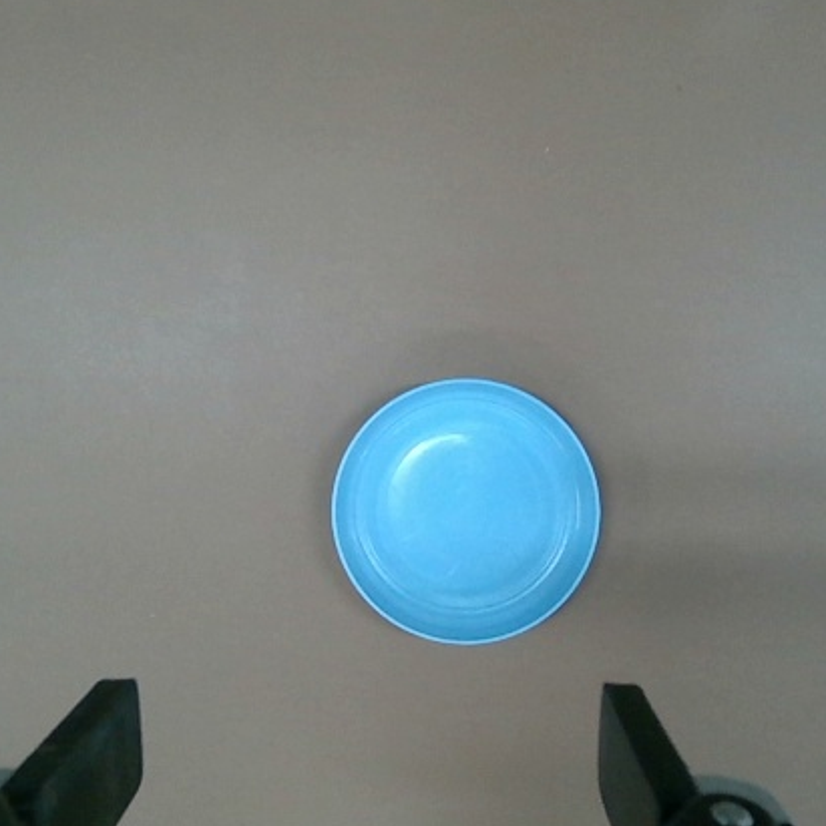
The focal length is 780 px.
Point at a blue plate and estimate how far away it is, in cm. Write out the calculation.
Pixel: (465, 513)
Edges: (338, 554), (593, 469)
Span in pixels = √((593 - 338)² + (554 - 469)²) = 269 px
True span ≈ 20.1 cm
Depth = focal length · true span / span in pixels = 780 · 20.1 / 269 = 58.3 cm
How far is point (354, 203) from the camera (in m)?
0.594
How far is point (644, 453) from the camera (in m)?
0.600
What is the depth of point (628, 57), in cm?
58.3
